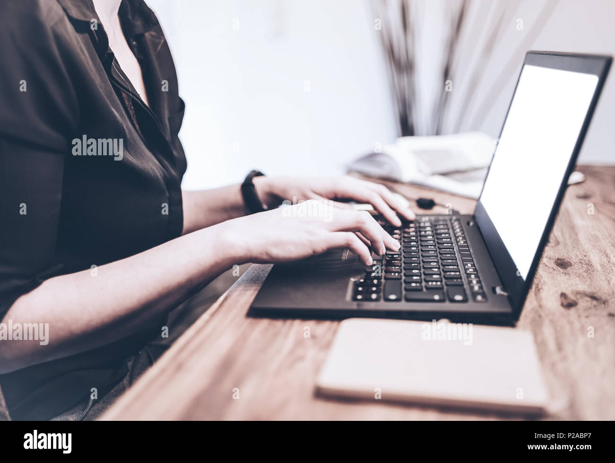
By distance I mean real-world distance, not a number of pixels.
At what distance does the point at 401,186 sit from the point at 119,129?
621mm

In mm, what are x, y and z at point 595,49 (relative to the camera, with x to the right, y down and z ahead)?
(900, -568, 1268)

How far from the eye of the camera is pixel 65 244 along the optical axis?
21.0 inches

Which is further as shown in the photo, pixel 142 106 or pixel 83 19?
pixel 142 106

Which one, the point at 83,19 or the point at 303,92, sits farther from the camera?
the point at 303,92

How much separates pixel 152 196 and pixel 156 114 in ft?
0.72

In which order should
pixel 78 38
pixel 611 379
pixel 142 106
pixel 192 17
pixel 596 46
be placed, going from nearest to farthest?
pixel 611 379 → pixel 78 38 → pixel 142 106 → pixel 596 46 → pixel 192 17

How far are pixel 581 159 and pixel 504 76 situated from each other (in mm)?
389

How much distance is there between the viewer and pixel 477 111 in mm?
1421

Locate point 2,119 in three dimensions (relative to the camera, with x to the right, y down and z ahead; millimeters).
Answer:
(-299, -110, 399)

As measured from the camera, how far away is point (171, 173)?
2.27 ft

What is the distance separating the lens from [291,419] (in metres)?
0.30

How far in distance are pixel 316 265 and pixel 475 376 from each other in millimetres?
244

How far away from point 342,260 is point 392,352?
7.6 inches

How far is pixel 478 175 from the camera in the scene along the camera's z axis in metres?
0.94

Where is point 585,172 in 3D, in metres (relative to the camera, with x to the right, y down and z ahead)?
(0.67, -0.14, 0.98)

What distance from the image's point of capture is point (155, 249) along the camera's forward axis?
470mm

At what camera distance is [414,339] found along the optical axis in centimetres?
37

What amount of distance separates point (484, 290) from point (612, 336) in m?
0.12

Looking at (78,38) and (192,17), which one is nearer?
(78,38)

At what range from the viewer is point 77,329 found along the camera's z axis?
1.39 ft

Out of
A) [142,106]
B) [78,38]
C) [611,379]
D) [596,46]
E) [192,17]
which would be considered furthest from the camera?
[192,17]

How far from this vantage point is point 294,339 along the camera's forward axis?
0.39 meters
